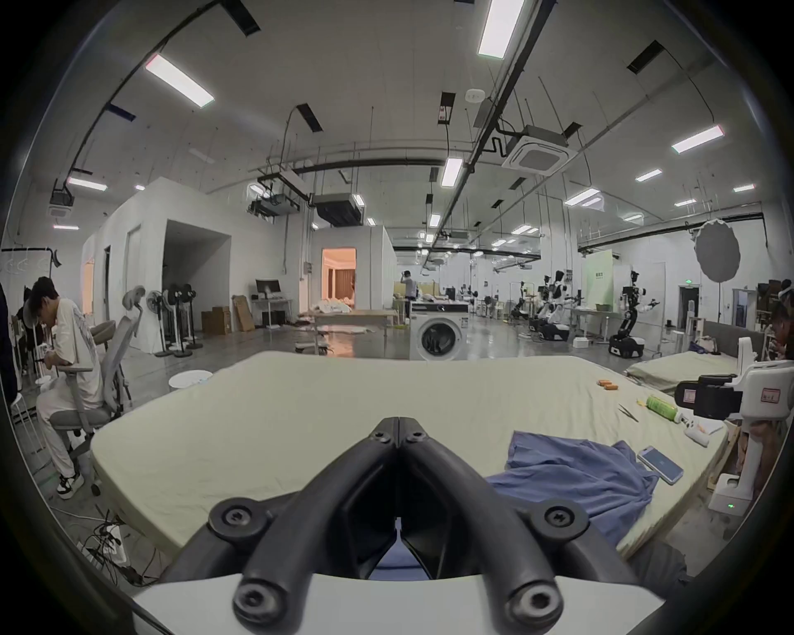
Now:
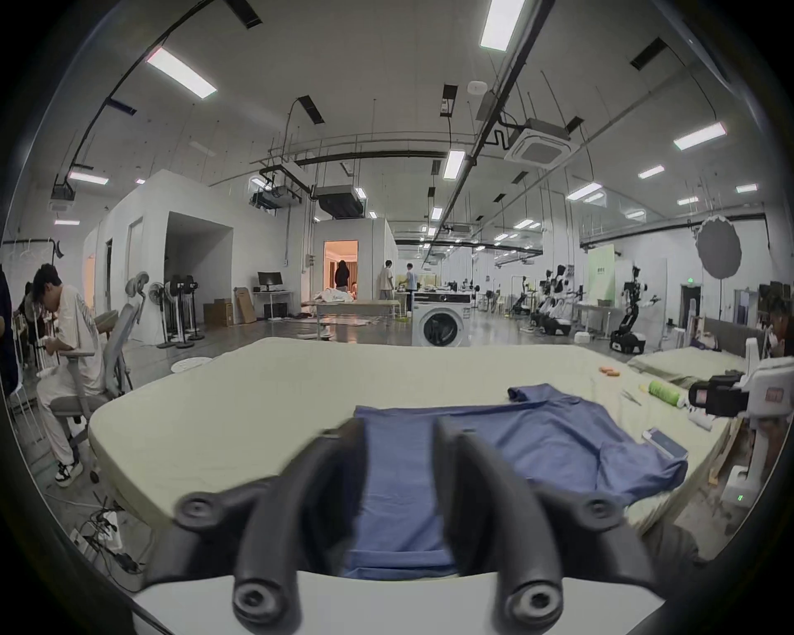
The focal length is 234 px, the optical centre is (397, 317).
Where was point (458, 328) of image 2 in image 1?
[456, 338]
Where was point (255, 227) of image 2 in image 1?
[253, 234]
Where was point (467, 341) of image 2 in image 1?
[465, 349]
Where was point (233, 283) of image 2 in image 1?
[231, 291]
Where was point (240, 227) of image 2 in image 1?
[238, 234]
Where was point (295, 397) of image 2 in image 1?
[295, 418]
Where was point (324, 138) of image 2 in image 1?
[322, 146]
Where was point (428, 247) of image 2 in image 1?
[426, 253]
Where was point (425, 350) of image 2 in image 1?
[423, 365]
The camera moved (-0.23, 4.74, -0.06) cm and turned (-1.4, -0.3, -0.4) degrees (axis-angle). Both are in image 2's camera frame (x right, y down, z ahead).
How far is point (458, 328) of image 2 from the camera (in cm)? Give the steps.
In image 1: (456, 338)
Lens distortion: small
With the camera's turn undone = (456, 338) rotated by (1.4, 0.3, 0.4) degrees = (457, 333)
Disparity in y = 333 - 328 = 5 px, too small to triangulate
Depth by eye ≈ 234.1 cm
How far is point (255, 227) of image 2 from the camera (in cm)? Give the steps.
In image 1: (253, 234)
Lens distortion: too large to triangulate
Depth by eye ≈ 524.0 cm
